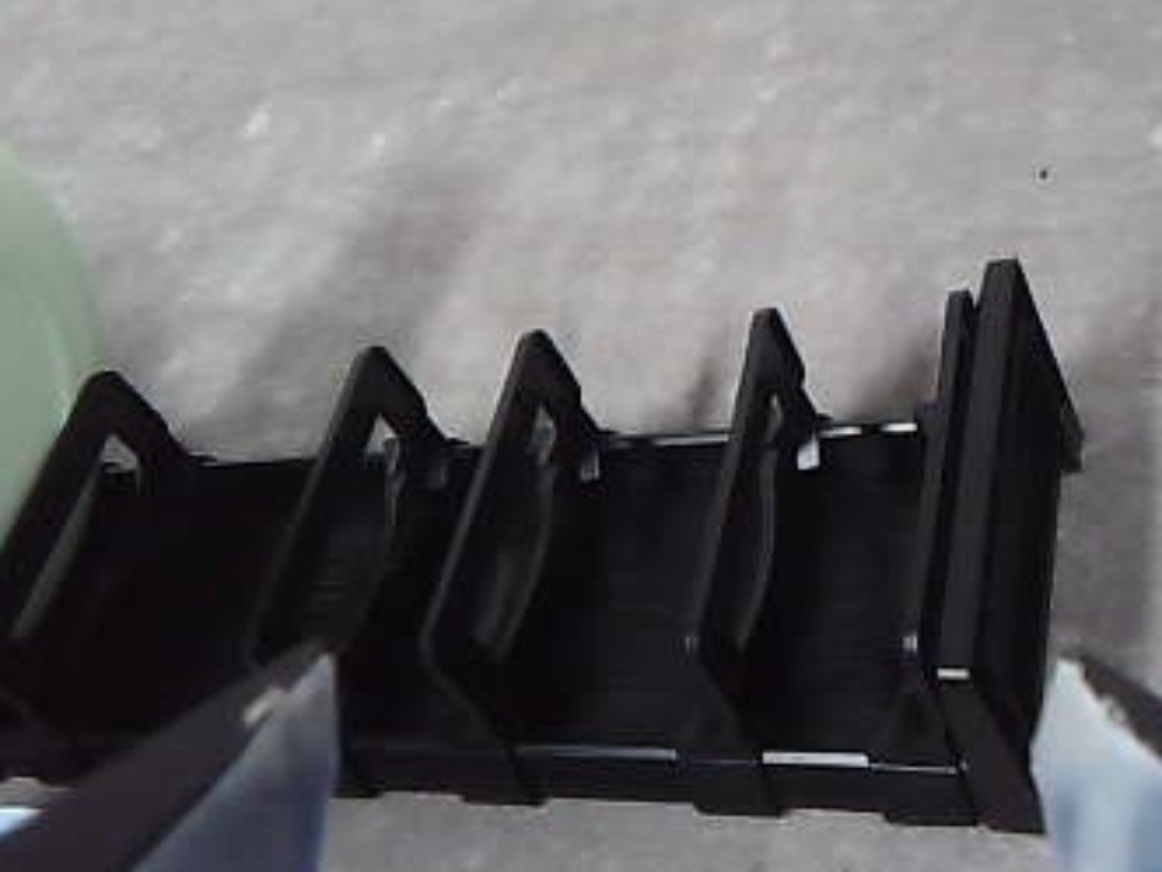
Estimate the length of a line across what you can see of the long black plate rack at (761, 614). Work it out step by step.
True size ≈ 30.9 cm
Opposite edges: (28, 498), (1052, 546)
Size in the image = sqrt((1052 - 28)^2 + (546 - 498)^2) = 1025 px
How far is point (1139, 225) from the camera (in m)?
0.487
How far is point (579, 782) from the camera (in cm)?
43.2
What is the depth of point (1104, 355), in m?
0.464
